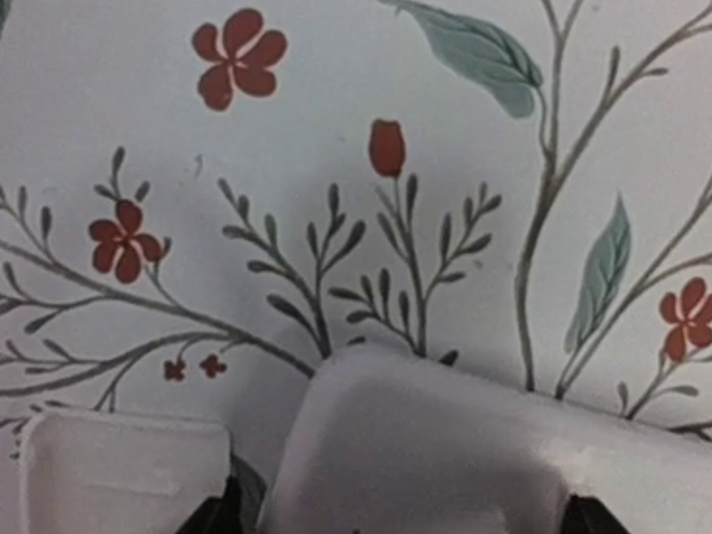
**how far apart the point at (233, 244) and the point at (709, 8)
Measure in meters. Tell me briefly.**
approx 0.102 m

**Distance between the point at (124, 455) and the point at (668, 385) please
Measure in meters. Tell me briefly.**
Somewhere around 0.100 m.

**Depth reading at the point at (140, 517)? Measure in meters. Answer in a sentence.**
The camera is 0.108 m from the point at (140, 517).

**Give me the range from the camera to the point at (124, 455). Measure in meters. Answer in a sentence.**
It's about 0.106 m away.

**Quick one: depth of the point at (709, 8)? Measure in meters. Tell me briefly.**
Approximately 0.111 m.

**What depth does the camera see the point at (668, 385) at? Measure in meters. Answer in a sentence.**
It's roughly 0.116 m from the lens.

**Tell me how far into the scene the point at (233, 244) sits, measured from the camera. Measure in meters. Tell me briefly.**
0.107 m from the camera.

**how far is it the point at (140, 517) to the point at (618, 304)
Measure in meters. Answer in a sentence.**
I'd say 0.094 m.

